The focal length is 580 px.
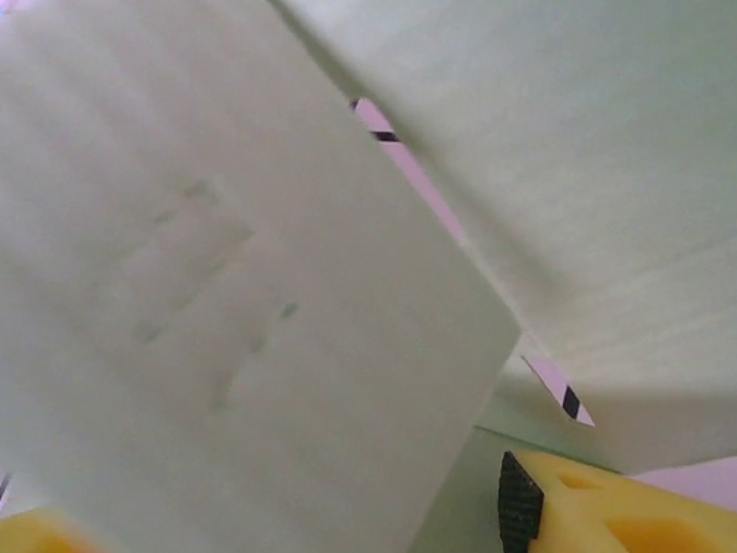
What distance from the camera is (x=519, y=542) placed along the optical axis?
8.4 cm

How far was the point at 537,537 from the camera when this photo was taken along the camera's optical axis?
7.7 cm

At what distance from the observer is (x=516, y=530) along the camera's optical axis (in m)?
0.085

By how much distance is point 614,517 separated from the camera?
0.230 feet

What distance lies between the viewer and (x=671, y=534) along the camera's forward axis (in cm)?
7.0

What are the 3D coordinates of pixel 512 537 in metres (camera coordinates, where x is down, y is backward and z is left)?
(0.040, -0.088, -0.022)

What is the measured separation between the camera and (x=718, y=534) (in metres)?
0.065

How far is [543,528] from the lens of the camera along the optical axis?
74 millimetres

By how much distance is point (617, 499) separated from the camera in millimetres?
73

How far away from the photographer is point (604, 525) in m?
0.068
